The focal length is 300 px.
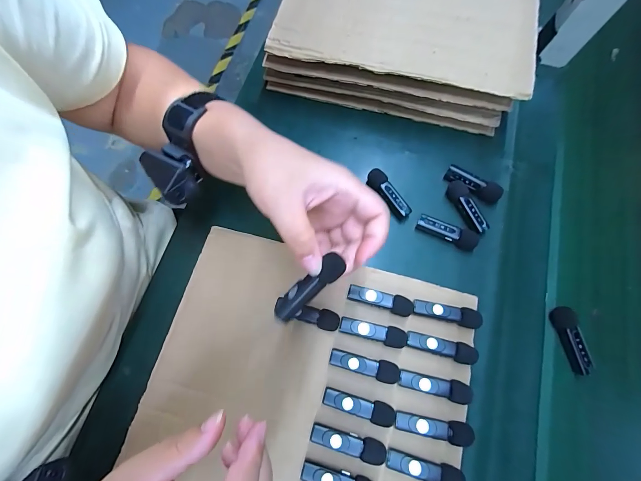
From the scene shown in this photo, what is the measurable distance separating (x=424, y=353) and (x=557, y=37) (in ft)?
1.347

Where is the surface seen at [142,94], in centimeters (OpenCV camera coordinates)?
(-16.2, -13.3, 27.8)

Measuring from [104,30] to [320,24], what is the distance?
23.1cm

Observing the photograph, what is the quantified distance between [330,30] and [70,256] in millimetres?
346

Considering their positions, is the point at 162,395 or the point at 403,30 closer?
the point at 162,395

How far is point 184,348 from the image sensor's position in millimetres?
302

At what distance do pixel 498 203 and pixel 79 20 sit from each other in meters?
0.409

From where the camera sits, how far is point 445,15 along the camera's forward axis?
0.355 meters

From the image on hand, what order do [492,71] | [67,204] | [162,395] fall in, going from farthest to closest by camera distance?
1. [492,71]
2. [162,395]
3. [67,204]

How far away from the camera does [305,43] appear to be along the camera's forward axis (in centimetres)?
35.0

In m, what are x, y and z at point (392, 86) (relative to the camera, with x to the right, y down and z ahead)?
(0.085, -0.180, 0.355)

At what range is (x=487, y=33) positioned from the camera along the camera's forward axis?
13.66 inches

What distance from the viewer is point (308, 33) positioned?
1.163ft

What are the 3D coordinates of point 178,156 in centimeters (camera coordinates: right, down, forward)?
(-12.6, -7.4, 27.0)

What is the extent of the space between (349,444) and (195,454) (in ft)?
0.486

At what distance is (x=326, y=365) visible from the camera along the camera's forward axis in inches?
11.70

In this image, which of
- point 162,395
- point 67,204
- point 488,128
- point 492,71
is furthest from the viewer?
point 488,128

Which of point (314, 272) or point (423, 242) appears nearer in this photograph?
point (314, 272)

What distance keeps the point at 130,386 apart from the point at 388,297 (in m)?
0.262

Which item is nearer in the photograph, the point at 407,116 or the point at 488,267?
the point at 488,267

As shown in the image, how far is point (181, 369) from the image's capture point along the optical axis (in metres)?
0.293

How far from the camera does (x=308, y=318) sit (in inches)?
11.81

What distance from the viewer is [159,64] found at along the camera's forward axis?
11.72 inches
